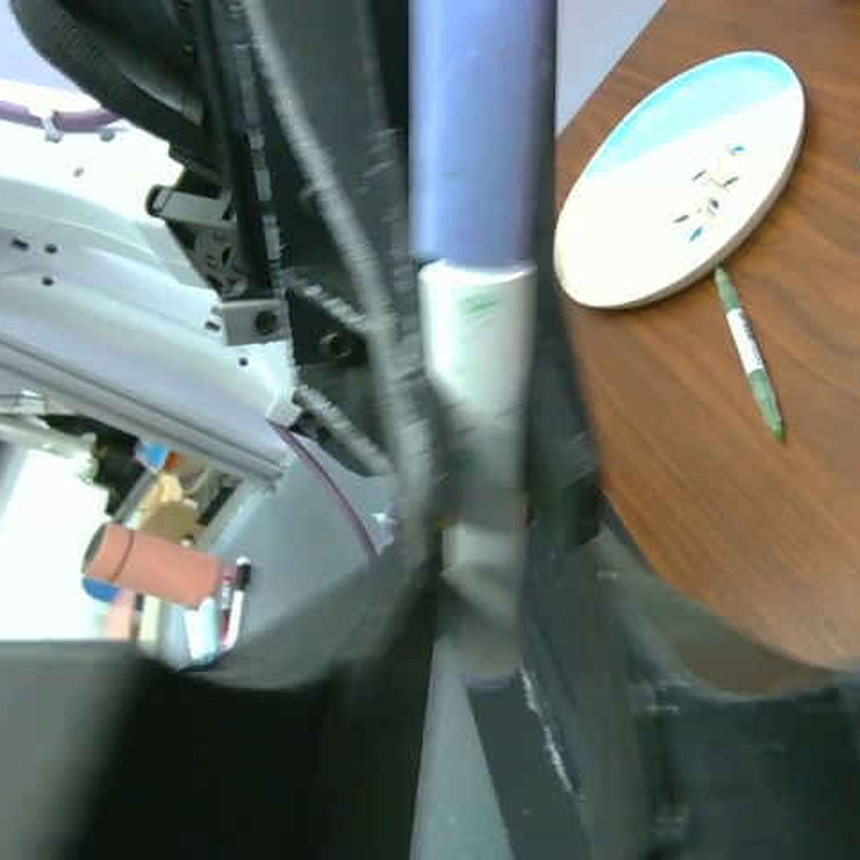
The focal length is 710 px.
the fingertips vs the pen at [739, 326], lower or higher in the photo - lower
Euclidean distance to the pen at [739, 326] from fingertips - 12 in
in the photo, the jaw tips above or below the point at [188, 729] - above
